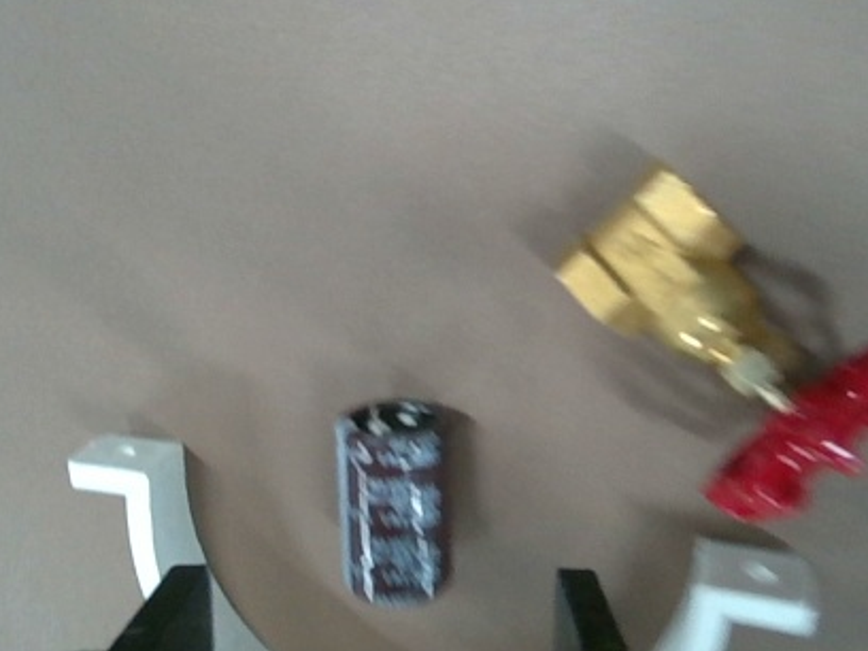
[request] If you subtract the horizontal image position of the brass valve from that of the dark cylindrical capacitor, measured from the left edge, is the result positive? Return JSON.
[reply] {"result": "no"}
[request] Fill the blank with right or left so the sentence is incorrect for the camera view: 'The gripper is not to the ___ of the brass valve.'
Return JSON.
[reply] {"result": "left"}
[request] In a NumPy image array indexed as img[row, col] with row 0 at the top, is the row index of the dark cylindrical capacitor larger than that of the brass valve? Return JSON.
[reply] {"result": "yes"}
